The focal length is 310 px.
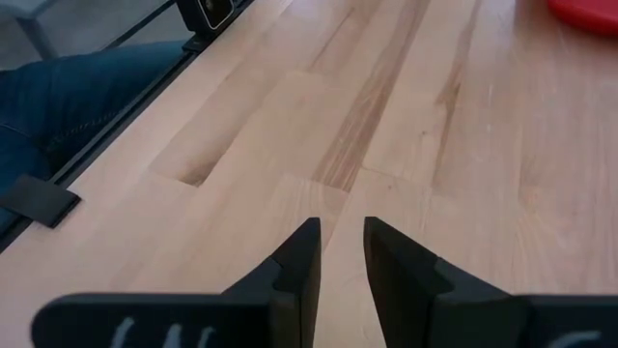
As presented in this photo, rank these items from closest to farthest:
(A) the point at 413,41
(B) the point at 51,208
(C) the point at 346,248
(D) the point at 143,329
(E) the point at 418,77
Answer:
(D) the point at 143,329 < (C) the point at 346,248 < (B) the point at 51,208 < (E) the point at 418,77 < (A) the point at 413,41

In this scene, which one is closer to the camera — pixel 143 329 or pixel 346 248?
pixel 143 329

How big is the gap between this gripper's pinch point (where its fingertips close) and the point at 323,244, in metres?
0.066

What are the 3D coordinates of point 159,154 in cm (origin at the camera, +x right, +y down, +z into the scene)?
(-10.6, -1.6, 22.2)

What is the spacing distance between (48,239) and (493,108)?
30.4 centimetres

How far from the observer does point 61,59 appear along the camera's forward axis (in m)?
0.643

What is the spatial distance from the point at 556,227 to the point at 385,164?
0.319 feet

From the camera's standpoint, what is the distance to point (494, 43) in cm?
26.2

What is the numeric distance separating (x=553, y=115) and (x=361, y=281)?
178 mm

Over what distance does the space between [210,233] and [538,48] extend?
0.290 m

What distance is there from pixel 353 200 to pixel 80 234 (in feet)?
0.549

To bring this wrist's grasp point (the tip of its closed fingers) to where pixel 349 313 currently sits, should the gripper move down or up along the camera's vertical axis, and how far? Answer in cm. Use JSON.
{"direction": "down", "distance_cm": 4.8}

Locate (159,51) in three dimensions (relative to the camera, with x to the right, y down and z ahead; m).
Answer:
(-0.322, -0.268, 0.669)

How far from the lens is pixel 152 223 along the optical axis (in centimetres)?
18.9

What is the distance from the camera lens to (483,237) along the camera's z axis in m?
0.167

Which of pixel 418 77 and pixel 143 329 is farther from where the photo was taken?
pixel 418 77

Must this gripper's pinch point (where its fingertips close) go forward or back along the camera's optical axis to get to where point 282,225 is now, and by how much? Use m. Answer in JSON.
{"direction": "forward", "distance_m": 0.072}

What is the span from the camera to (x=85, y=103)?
2.027 feet

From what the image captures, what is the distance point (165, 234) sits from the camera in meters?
0.184

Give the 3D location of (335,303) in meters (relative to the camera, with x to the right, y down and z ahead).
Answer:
(0.013, 0.062, 0.154)

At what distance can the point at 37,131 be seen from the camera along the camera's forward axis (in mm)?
573

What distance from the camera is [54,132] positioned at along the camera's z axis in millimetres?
591

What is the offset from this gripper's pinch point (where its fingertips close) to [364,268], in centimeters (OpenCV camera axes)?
(1.8, 2.9, 5.4)

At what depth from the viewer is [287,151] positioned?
0.213 meters

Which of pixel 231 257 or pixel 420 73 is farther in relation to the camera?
pixel 420 73

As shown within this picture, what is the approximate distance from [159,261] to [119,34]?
77.44 inches

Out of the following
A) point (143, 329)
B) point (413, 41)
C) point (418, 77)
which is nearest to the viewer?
point (143, 329)
